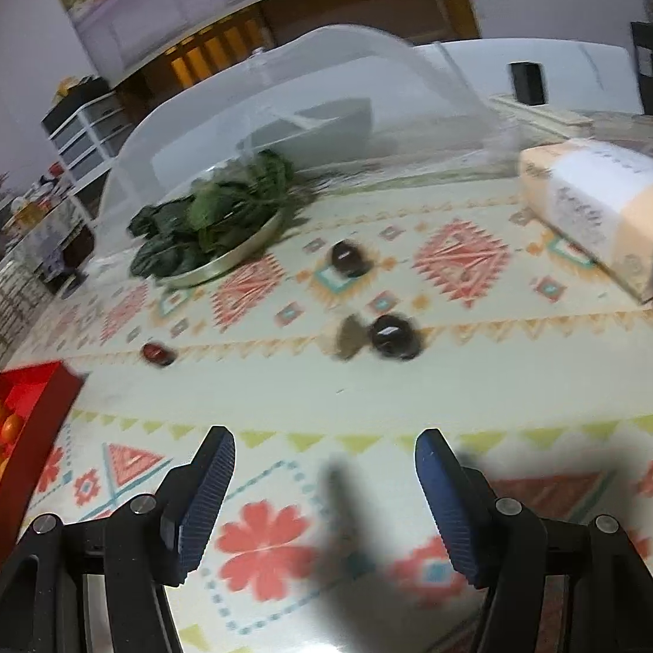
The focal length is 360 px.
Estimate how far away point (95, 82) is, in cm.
103.4
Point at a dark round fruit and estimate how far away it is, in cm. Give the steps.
Location: (392, 333)
Edges: (377, 320), (414, 357)
Apparent size = sqrt((414 - 377)**2 + (357 - 320)**2) = 52 px
True size ~ 3.0 cm
Depth = focal length * true size / apparent size = 360 * 3.0 / 52 = 20.8 cm
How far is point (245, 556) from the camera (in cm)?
15.0
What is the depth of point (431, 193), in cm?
32.0
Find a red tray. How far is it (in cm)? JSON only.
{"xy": [41, 394], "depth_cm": 26.0}
